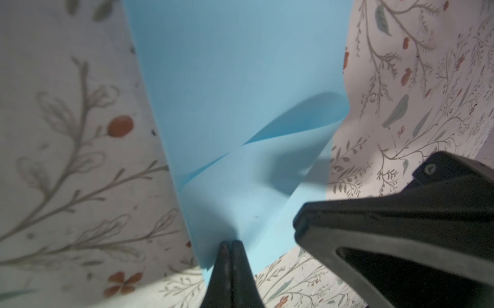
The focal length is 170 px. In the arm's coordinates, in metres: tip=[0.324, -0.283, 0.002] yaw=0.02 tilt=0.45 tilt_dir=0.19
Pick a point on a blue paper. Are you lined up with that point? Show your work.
Blue paper: pixel (240, 63)
Where the gripper would land: (228, 246)
Offset right in the picture ~ 0.007 m
Offset up in the picture ~ 0.087 m
Picture right, in the arm's axes = (cos(yaw), sin(yaw)) = (cos(0.02), sin(0.02)) = (1.000, 0.020)
Picture up, in the arm's axes = (-sin(yaw), cos(yaw)) = (-0.020, 1.000)
Move = offset right * picture right + offset up * picture up = 0.007 * (1.000, 0.020) + 0.087 * (-0.020, 1.000) = (0.005, 0.087) m
Goal = tip + move = (0.324, -0.283) + (0.005, 0.087) = (0.329, -0.196) m
Distance to move = sqrt(0.005**2 + 0.087**2) = 0.087 m
Lined up (within 0.02 m)? 0.087 >= 0.02, so no
